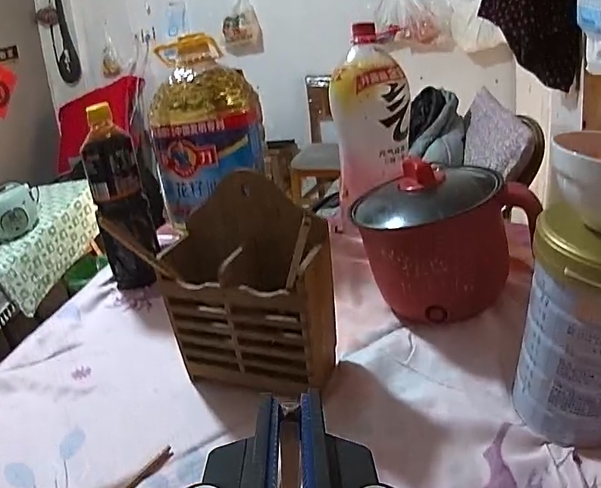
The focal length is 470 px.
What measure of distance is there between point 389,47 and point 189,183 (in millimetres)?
2073

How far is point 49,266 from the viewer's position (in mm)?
1685

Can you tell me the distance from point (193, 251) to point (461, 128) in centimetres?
99.7

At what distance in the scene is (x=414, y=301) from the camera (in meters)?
0.467

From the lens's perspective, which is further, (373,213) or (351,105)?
(351,105)

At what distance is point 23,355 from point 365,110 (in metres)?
0.530

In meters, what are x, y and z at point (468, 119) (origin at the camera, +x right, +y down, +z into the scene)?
(0.476, -0.361, 1.237)

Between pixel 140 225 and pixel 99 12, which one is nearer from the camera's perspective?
pixel 140 225

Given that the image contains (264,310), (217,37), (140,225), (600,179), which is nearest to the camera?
(600,179)

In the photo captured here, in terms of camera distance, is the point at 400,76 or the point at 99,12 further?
the point at 99,12

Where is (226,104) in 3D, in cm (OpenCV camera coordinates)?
(-9.9, -19.1, 60.9)

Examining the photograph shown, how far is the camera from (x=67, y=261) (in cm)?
179.6

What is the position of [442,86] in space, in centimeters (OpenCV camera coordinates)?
(77.1, -87.2, 237.8)

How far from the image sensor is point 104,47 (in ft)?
9.123

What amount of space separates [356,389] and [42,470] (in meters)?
0.309

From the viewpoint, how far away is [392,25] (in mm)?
2262

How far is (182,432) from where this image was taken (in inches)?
15.35

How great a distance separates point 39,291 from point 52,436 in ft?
4.783

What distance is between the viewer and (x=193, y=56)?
0.617m

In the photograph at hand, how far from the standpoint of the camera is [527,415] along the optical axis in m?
0.345

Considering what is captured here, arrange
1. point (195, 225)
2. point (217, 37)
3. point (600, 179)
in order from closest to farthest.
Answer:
point (600, 179) < point (195, 225) < point (217, 37)

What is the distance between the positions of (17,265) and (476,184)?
163.7cm

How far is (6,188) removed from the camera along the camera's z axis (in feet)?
5.322
